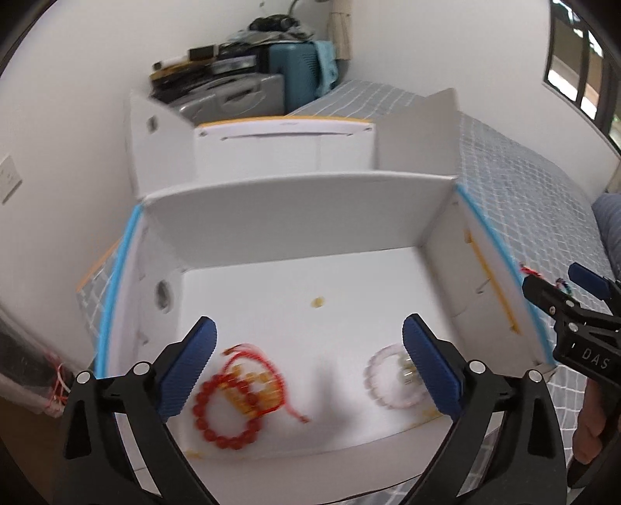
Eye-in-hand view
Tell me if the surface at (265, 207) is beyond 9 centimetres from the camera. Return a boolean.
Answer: True
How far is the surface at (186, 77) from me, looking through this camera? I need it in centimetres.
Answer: About 46.6 centimetres
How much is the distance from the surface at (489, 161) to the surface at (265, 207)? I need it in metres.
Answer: About 0.847 metres
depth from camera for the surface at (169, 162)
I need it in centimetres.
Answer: About 24.7 centimetres
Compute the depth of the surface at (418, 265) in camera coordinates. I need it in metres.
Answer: About 0.297 metres
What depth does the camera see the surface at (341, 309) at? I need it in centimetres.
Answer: About 25.5 centimetres
